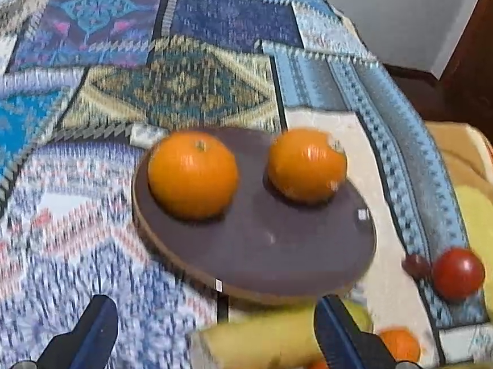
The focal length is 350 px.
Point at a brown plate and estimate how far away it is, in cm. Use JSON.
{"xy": [268, 250], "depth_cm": 24.8}
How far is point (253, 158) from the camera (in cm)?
31.0
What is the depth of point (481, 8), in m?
1.376
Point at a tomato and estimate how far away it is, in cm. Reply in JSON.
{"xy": [458, 273], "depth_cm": 23.4}
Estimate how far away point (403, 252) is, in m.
0.276
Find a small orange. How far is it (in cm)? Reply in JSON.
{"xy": [193, 173], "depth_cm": 22.5}
